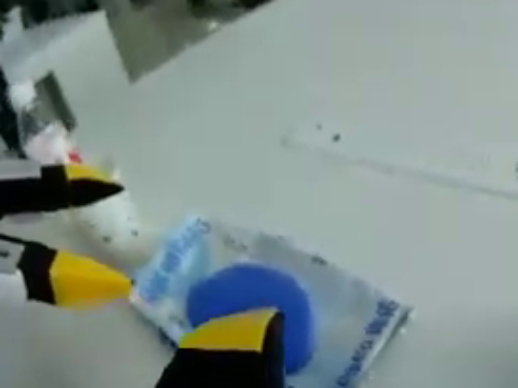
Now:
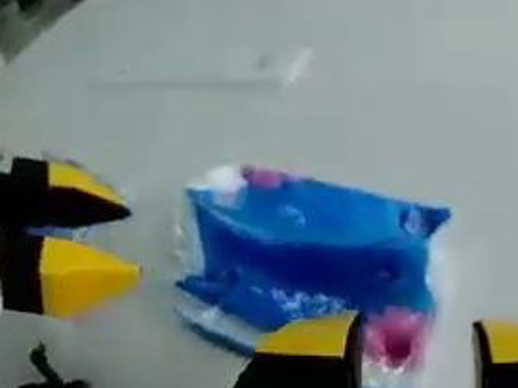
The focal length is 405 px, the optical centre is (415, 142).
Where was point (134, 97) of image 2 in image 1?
[367, 177]
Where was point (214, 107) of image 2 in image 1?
[485, 215]
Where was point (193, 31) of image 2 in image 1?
[414, 103]
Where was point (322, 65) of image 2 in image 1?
out of view
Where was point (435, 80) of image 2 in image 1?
out of view
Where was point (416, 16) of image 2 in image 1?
out of view
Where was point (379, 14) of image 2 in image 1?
out of view
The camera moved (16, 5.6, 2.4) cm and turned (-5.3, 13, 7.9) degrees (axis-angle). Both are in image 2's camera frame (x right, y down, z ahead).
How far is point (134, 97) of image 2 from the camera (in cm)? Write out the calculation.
Same point in image 1: (367, 177)
Lens distortion: too large to triangulate
Depth ≈ 33.9 cm
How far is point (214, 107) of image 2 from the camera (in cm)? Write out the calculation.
Same point in image 1: (485, 215)
Lens distortion: too large to triangulate
Depth ≈ 31.6 cm
